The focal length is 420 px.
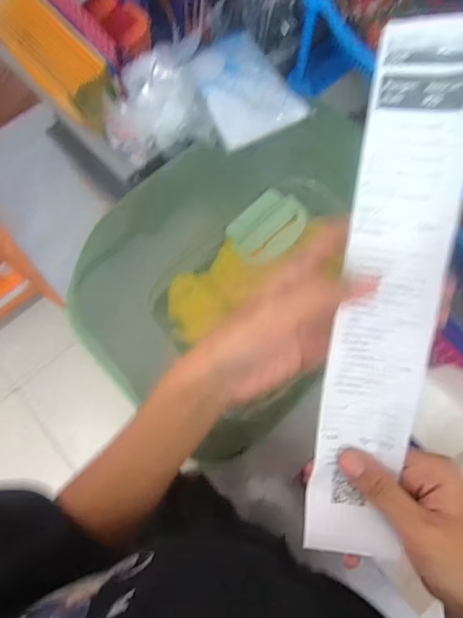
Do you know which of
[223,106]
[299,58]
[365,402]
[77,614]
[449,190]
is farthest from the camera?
[299,58]

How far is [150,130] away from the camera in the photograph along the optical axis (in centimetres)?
53.2

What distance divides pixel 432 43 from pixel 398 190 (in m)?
0.075

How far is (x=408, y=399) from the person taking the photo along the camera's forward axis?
25.1 centimetres

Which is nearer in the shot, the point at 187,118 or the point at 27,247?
the point at 187,118

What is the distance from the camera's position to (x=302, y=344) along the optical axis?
275 millimetres

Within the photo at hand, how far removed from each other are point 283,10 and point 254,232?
296 millimetres

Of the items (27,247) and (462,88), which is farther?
(27,247)

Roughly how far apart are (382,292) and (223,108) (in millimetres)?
358

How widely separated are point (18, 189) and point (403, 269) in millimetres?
585

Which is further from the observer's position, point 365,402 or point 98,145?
point 98,145

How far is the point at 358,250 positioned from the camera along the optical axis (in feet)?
0.793

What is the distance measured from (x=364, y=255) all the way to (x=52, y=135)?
0.582 metres

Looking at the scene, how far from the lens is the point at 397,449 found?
0.257m

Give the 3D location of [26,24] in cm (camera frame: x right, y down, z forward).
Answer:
(-24.1, -33.5, 49.6)

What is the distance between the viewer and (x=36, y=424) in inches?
50.23

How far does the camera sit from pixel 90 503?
28.3 cm

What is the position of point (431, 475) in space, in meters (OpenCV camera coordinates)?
(0.119, 0.099, 0.250)

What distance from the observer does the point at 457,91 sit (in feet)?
0.710

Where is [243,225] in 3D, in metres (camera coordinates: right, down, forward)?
(0.013, -0.089, 0.450)

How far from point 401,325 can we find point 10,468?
1332mm

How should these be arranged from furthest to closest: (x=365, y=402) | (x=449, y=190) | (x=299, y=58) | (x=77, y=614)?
(x=299, y=58), (x=365, y=402), (x=449, y=190), (x=77, y=614)

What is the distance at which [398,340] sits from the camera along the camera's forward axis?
9.67 inches
